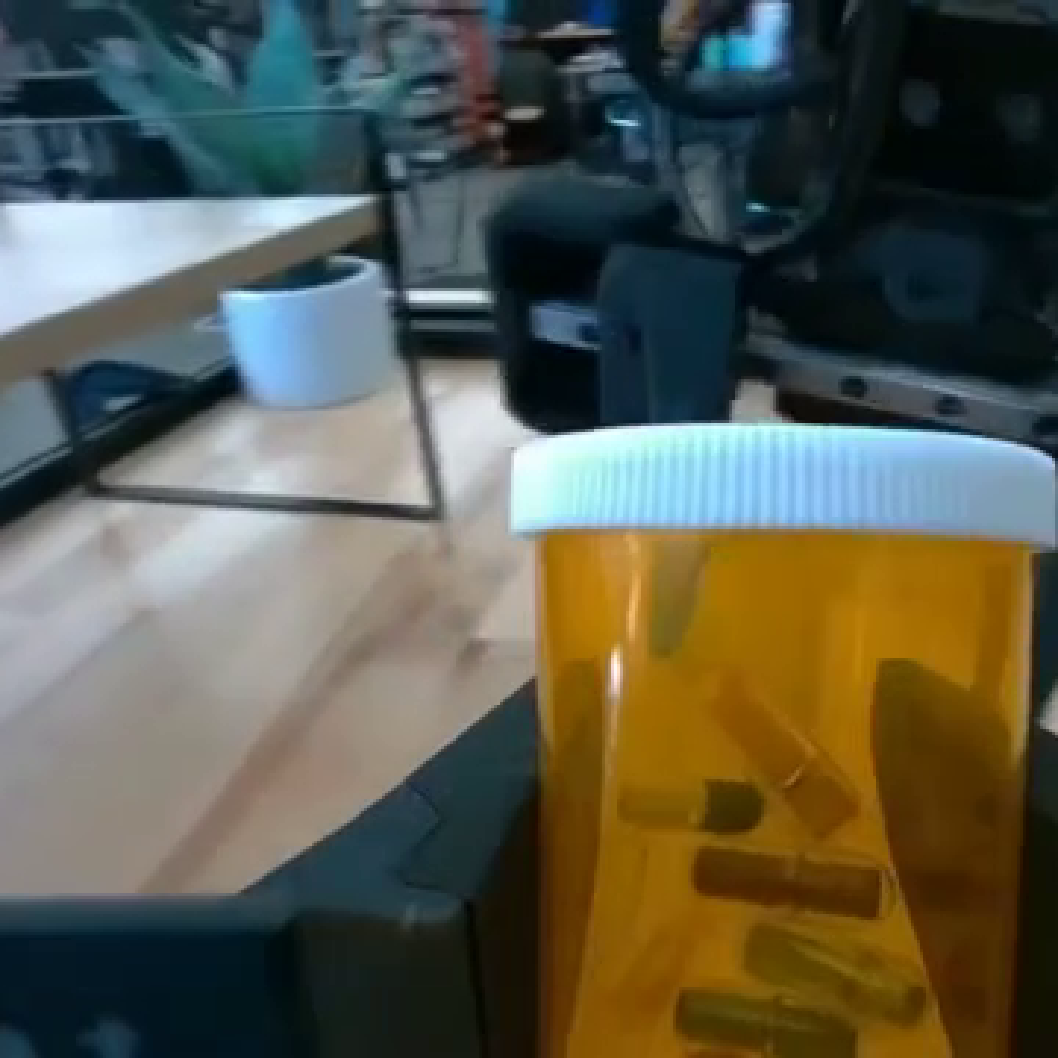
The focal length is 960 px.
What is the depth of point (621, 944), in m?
0.073
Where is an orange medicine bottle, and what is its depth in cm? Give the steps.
Pixel: (774, 780)
Edges: (542, 740), (1027, 740)
Size in the image = 1027 − 542 = 485 px
True size ≈ 3.8 cm
Depth = focal length × true size / size in the image = 960 × 3.8 / 485 = 7.5 cm
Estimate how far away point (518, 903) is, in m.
0.066
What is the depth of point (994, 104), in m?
0.171
